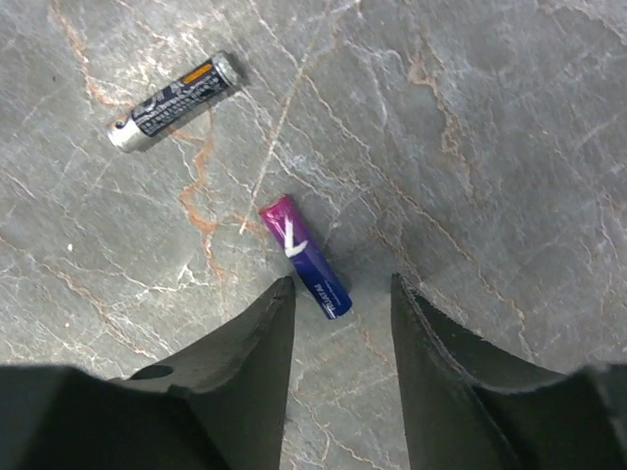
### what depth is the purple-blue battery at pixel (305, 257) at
14.2cm.

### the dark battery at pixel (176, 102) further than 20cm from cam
No.

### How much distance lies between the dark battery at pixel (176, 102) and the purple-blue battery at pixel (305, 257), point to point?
5.9cm.

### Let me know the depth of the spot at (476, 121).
13.6cm.

